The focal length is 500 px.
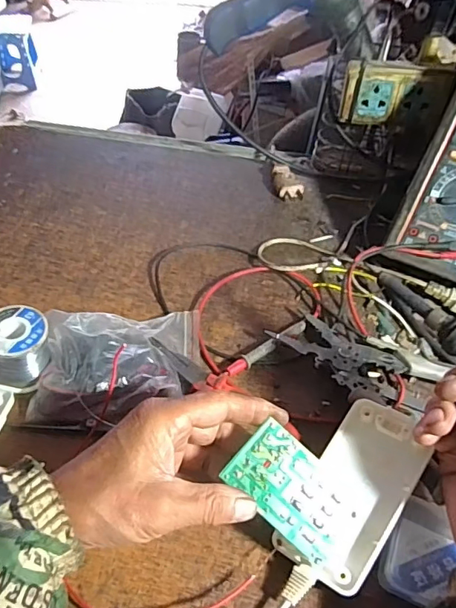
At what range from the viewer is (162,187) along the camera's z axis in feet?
2.01

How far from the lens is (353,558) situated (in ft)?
1.02

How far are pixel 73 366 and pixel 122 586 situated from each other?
16.7cm

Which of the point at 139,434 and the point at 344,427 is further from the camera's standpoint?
the point at 344,427

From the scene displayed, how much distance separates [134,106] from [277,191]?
1695mm

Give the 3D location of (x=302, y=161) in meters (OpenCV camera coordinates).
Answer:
(0.093, -0.181, 0.696)

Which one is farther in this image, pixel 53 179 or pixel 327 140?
pixel 327 140

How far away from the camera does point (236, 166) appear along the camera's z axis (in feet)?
2.17

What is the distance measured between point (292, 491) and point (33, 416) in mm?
203

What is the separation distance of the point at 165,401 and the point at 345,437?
0.14m

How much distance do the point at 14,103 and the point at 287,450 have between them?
265.8cm

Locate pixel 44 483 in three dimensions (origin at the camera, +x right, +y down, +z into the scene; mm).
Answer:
(-103, 101, 257)

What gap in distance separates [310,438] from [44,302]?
27.1 cm

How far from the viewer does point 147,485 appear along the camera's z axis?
266 millimetres

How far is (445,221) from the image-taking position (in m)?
0.52

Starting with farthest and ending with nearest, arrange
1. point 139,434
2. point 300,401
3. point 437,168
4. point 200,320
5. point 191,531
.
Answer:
point 437,168
point 200,320
point 300,401
point 191,531
point 139,434

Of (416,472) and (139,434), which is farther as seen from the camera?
(416,472)

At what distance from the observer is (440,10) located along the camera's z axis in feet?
1.77

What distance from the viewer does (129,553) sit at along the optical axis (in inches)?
12.25

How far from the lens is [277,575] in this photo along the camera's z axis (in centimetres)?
31.5

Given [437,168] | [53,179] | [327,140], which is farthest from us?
[327,140]

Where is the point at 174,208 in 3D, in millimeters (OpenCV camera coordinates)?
(-66, -105, 588)

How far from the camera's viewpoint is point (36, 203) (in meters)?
0.56
